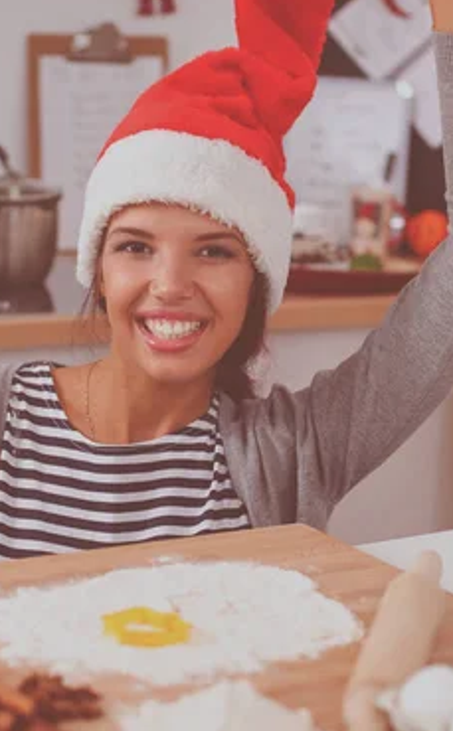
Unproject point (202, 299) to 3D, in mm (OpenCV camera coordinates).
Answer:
(-20, -55, 1397)

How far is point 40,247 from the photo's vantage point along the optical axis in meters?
2.76

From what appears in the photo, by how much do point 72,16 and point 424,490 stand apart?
1108mm

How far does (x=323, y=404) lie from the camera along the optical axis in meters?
1.49

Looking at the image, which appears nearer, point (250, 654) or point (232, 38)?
point (250, 654)

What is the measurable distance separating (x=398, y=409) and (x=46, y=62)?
6.10 feet

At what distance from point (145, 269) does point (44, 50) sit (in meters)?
1.83

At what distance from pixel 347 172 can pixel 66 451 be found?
6.48 ft

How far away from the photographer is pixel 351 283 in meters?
2.83

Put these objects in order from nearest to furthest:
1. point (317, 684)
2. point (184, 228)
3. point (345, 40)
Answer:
point (317, 684)
point (184, 228)
point (345, 40)

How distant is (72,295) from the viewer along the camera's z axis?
9.12 ft

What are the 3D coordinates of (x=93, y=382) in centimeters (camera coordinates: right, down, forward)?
(-12, 1, 150)

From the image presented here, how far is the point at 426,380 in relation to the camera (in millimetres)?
1424

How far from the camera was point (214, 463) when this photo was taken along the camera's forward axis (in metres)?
1.46

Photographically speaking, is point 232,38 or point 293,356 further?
point 232,38

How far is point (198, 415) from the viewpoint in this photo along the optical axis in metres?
1.50

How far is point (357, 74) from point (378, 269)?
59cm

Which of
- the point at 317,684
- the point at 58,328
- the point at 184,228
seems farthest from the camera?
the point at 58,328

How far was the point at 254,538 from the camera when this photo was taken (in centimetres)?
123

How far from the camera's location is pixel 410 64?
131 inches

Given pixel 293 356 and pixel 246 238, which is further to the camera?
pixel 293 356

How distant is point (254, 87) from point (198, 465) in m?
0.33

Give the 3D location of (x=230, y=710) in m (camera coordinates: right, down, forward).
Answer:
(0.00, 0.18, 0.88)
